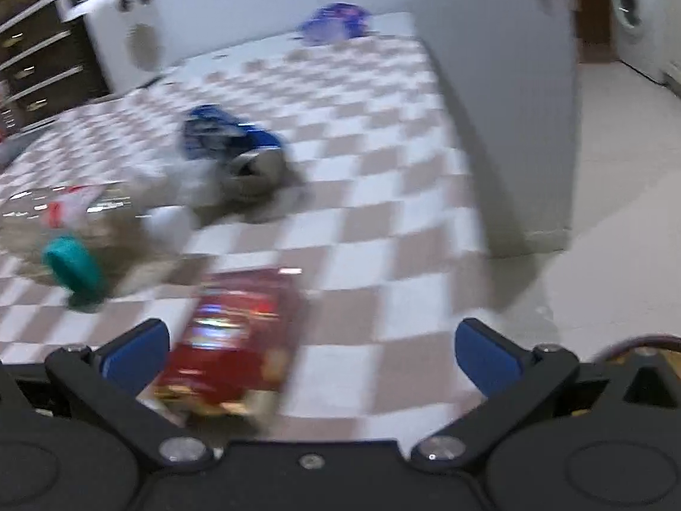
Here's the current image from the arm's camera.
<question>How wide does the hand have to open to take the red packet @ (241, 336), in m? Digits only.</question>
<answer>0.057</answer>
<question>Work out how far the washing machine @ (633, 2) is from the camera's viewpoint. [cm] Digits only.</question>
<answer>192.7</answer>
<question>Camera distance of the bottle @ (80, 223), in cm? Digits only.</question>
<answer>28.4</answer>
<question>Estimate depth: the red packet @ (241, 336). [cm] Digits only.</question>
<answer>19.6</answer>
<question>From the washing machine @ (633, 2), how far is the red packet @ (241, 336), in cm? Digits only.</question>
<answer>291.9</answer>
